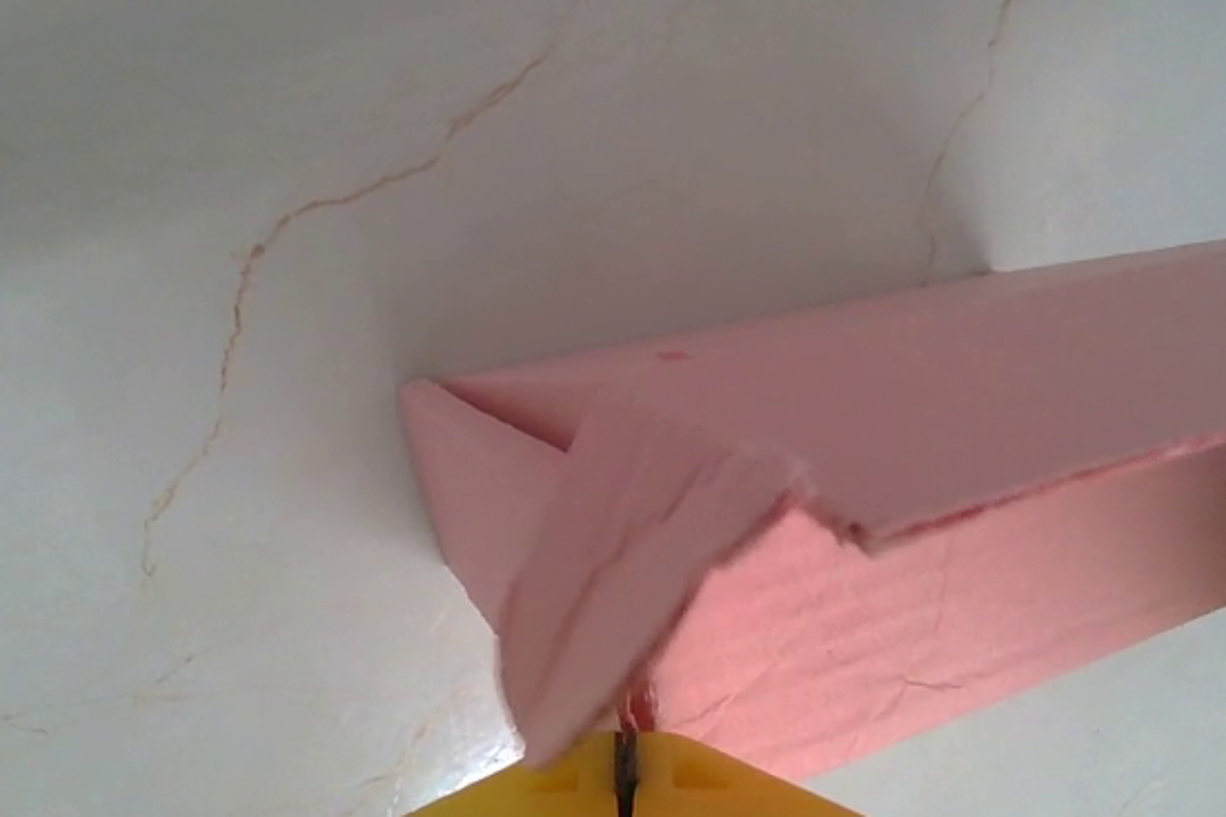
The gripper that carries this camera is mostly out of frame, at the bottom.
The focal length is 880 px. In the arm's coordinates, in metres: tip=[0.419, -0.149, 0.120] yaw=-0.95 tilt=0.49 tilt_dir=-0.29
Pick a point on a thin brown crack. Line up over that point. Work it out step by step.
Thin brown crack: at (508, 87)
Going straight down, the gripper lands at: (460, 574)
Error right in the picture ≈ 0.016 m
Error up in the picture ≈ 0.094 m
Picture right, in the arm's axes = (cos(yaw), sin(yaw)) = (cos(-0.95), sin(-0.95)) = (0.582, -0.813)
Picture up, in the arm's axes = (-sin(yaw), cos(yaw)) = (0.813, 0.582)
Move = error right × picture right + error up × picture up = 0.016 × (0.582, -0.813) + 0.094 × (0.813, 0.582) = (0.086, 0.042) m
Target = tip + move = (0.419, -0.149) + (0.086, 0.042) = (0.505, -0.107) m
Length of the move = √(0.086² + 0.042²) = 0.096 m
Lined up already (within 0.02 m)? 0.096 ≥ 0.02, so no
